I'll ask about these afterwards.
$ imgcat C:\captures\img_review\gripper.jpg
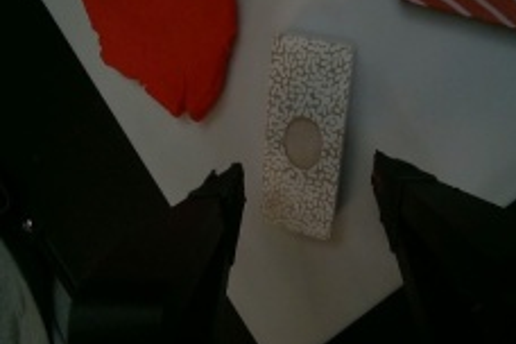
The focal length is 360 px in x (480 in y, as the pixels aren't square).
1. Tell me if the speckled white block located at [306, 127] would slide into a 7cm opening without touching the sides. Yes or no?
yes
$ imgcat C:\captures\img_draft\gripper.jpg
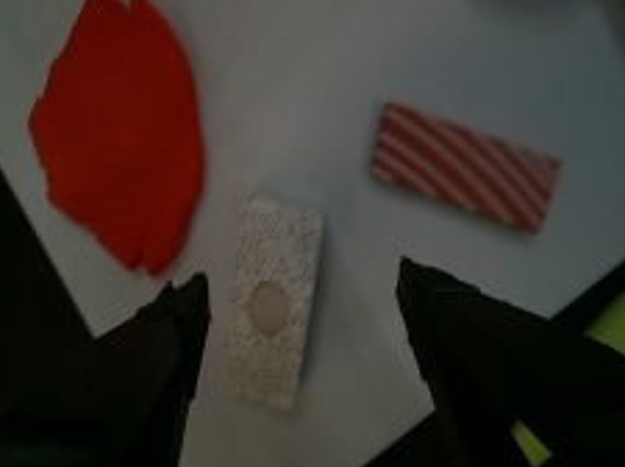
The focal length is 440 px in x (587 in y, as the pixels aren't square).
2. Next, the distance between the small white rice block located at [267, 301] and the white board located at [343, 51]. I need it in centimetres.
around 9.2cm
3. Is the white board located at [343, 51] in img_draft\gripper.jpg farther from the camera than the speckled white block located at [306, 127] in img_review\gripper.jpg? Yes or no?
yes
